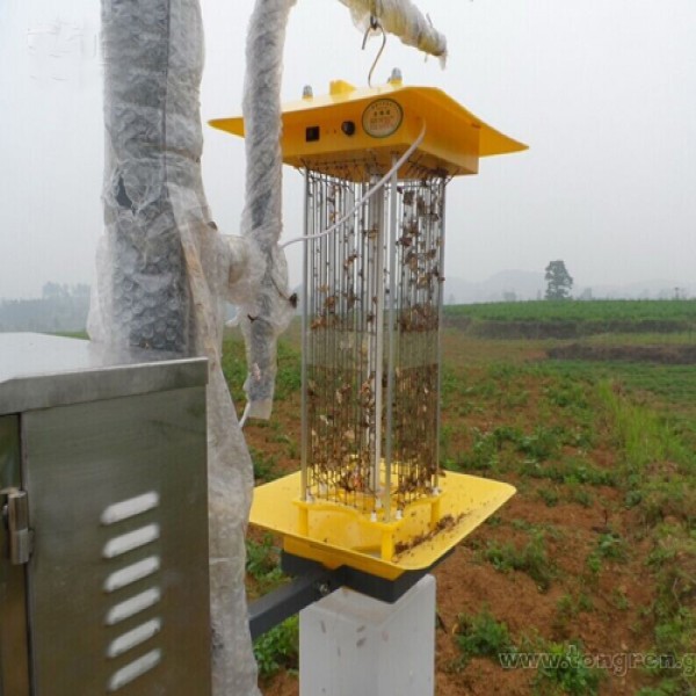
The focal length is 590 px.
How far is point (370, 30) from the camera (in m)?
1.88
